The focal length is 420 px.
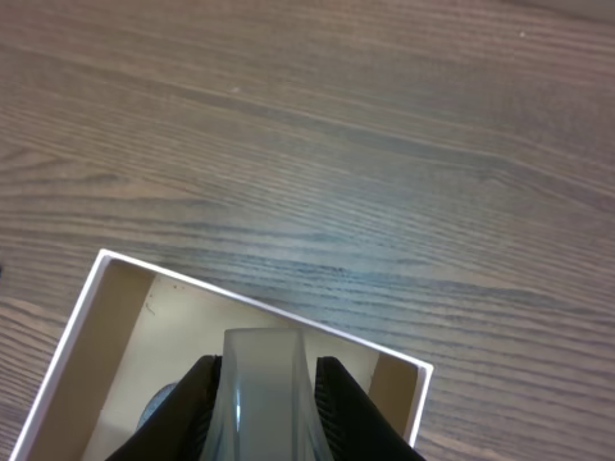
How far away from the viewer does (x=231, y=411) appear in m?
0.079

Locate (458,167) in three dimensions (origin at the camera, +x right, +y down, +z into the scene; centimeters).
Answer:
(12.1, -5.2, 35.3)

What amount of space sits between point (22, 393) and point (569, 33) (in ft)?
1.771

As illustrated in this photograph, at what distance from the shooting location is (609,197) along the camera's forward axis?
35.6 centimetres

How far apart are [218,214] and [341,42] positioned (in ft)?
0.619

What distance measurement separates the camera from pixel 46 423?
20.6 cm

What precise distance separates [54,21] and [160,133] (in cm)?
15.6

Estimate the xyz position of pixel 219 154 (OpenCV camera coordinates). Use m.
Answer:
(-0.074, -0.064, 0.340)

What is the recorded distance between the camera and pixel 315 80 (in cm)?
36.2

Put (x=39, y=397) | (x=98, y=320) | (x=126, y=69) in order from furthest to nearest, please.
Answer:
1. (x=126, y=69)
2. (x=98, y=320)
3. (x=39, y=397)

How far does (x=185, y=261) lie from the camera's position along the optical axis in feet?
1.047

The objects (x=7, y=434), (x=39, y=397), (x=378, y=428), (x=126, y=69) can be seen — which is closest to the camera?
(x=378, y=428)

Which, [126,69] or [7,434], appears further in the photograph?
[126,69]

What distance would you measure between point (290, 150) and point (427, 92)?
0.129 m

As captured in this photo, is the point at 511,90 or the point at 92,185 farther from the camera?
the point at 511,90

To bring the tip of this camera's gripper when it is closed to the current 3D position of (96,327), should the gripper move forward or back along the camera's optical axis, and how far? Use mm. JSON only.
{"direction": "forward", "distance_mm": 137}

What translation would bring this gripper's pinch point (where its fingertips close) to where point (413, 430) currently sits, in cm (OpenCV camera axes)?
(6.2, 6.5, 11.7)

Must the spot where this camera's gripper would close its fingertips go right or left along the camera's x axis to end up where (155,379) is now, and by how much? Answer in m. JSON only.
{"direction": "left", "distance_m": 0.102}

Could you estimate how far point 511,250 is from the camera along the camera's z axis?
1.119 ft

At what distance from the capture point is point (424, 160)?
0.352 meters

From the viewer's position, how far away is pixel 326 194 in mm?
340

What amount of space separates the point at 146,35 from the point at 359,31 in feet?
0.627

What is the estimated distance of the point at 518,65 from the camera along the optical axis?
1.239 ft

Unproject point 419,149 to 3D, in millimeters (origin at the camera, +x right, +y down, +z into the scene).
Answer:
(91, -67, 354)

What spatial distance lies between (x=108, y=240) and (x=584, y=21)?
17.81 inches

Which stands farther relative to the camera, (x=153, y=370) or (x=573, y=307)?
(x=573, y=307)

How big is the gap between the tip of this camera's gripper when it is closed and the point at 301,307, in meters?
0.226
